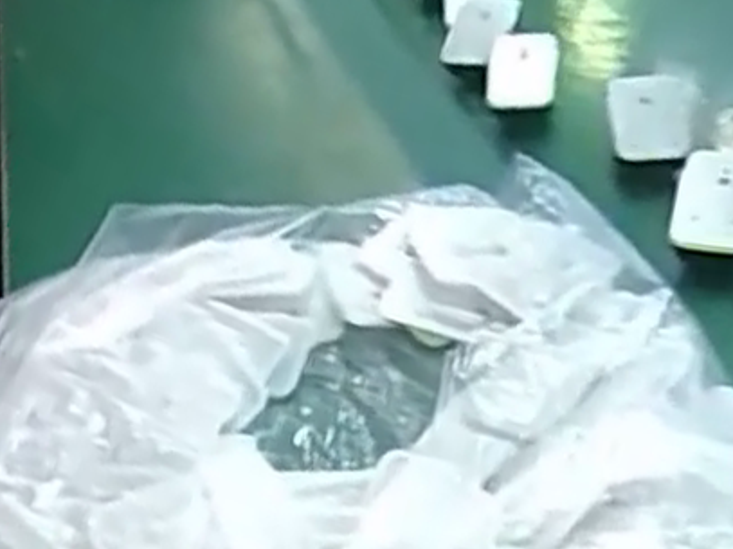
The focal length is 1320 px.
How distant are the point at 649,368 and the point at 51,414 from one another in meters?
0.24

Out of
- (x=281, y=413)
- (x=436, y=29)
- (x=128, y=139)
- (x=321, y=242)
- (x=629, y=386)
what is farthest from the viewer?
(x=128, y=139)

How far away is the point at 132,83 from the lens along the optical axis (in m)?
1.14

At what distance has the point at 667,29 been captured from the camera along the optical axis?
3.798ft

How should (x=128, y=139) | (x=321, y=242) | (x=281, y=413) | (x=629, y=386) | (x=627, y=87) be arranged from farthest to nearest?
(x=128, y=139) → (x=627, y=87) → (x=321, y=242) → (x=281, y=413) → (x=629, y=386)

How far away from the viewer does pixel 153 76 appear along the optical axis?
1136 millimetres

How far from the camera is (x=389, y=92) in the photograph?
96.6 centimetres

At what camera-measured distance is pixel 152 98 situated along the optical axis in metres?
1.12

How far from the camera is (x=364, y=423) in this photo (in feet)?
1.90

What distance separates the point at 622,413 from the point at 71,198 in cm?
78.5

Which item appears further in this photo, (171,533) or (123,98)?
(123,98)

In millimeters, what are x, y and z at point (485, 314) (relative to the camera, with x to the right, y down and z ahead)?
(55, 19, 611)

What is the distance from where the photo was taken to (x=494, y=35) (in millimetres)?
825

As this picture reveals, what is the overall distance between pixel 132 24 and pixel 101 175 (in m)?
0.14

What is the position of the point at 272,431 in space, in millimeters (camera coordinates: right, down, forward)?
(-41, 69, 580)

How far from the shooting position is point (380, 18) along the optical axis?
3.329 feet

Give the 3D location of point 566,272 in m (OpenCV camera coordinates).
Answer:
(0.096, -0.001, 0.629)

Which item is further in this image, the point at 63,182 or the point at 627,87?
the point at 63,182

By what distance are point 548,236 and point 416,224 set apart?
0.244ft

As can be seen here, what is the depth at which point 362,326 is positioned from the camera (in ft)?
2.05

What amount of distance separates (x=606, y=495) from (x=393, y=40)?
586 millimetres

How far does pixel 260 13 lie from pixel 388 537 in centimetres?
71.4
